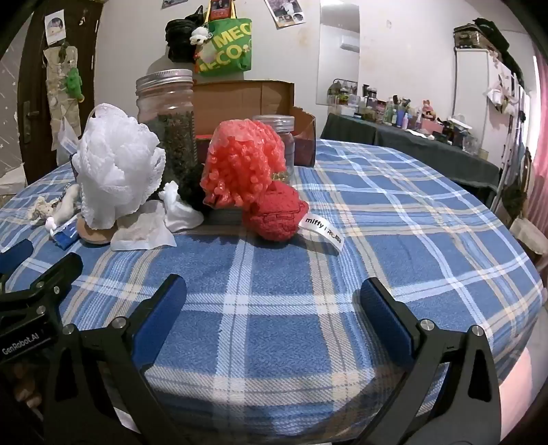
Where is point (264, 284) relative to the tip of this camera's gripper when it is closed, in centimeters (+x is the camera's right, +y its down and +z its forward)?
(-0.5, 0.0, -1.8)

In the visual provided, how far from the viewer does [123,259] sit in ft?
0.387

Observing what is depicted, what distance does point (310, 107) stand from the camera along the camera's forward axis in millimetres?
1266

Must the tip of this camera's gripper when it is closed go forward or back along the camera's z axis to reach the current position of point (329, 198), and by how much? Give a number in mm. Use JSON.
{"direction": "forward", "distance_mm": 76}

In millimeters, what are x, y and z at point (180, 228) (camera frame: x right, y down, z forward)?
(-70, 8, 150)

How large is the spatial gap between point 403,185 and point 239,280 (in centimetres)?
26.4

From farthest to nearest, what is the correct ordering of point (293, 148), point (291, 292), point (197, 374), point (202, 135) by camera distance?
1. point (202, 135)
2. point (293, 148)
3. point (291, 292)
4. point (197, 374)

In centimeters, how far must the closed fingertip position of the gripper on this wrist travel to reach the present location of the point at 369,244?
7.4

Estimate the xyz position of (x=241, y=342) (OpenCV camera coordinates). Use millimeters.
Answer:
(-13, 54, 80)

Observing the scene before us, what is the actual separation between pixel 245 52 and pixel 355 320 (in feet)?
4.254

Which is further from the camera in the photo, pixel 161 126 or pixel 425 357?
pixel 161 126

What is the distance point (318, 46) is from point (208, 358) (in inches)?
61.60

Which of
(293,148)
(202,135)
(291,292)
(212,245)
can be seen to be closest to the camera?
(291,292)

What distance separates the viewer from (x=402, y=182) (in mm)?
269

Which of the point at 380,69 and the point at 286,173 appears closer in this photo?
the point at 286,173

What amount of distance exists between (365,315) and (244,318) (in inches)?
2.41

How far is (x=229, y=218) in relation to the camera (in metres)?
0.169

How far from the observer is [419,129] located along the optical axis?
3.419 feet

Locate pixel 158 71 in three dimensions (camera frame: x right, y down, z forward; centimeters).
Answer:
(-78.8, -102.2, 104.2)

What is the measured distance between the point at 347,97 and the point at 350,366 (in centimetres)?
150.7

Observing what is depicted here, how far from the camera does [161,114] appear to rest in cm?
14.7

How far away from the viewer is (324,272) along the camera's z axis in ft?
0.394

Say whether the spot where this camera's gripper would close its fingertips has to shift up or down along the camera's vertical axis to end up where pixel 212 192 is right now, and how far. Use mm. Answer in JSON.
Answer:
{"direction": "up", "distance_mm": 52}

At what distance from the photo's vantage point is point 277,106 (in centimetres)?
46.8

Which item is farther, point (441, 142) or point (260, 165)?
point (441, 142)

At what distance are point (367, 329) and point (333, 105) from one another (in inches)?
57.68

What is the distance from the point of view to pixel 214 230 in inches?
6.09
